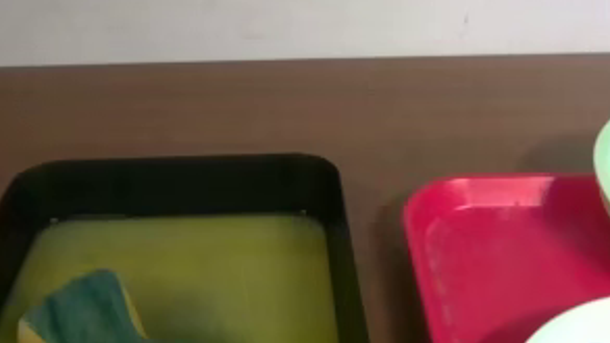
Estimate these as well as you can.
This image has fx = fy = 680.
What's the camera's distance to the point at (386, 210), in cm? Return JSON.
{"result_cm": 42.3}
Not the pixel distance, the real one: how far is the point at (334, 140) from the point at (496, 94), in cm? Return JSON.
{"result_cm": 15.1}
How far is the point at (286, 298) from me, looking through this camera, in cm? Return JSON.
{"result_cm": 34.8}
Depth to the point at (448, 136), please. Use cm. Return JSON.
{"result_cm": 50.3}
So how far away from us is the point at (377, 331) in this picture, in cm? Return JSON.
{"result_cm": 33.6}
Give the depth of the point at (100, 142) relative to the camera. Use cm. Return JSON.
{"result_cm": 49.9}
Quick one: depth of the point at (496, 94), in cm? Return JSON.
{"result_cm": 55.8}
